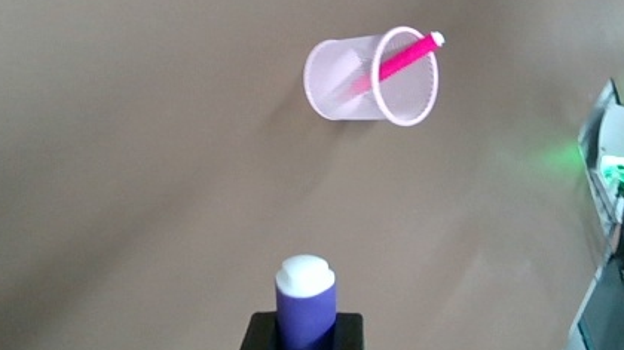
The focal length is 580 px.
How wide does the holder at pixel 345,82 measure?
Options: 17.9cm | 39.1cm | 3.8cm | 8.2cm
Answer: 8.2cm
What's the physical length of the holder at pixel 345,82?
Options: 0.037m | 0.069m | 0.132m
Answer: 0.132m
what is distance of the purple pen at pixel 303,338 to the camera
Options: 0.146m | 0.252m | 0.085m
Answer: 0.146m
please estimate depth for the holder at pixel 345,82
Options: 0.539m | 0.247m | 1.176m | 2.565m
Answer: 0.539m
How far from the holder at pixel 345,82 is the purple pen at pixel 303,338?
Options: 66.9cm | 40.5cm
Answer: 40.5cm
